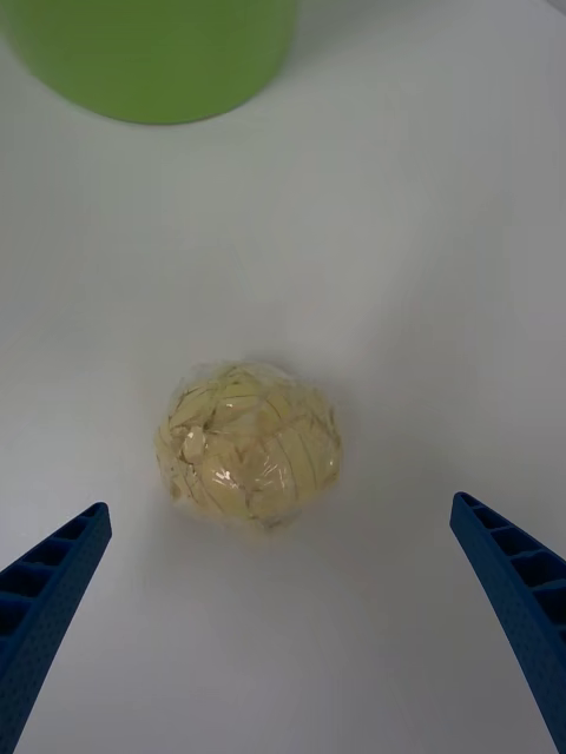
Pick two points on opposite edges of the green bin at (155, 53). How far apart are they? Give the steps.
Real size ≈ 12.0 cm
Edge pixels: (22, 62), (283, 62)
Size in pixels = 283 − 22 = 261 px
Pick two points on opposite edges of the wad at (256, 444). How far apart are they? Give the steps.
Real size ≈ 6.4 cm
Edge pixels: (162, 420), (338, 466)
Size in pixels = √((338 − 162)² + (466 − 420)²) = 182 px
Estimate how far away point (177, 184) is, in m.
0.216
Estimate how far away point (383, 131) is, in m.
0.237
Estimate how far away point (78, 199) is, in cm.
20.7
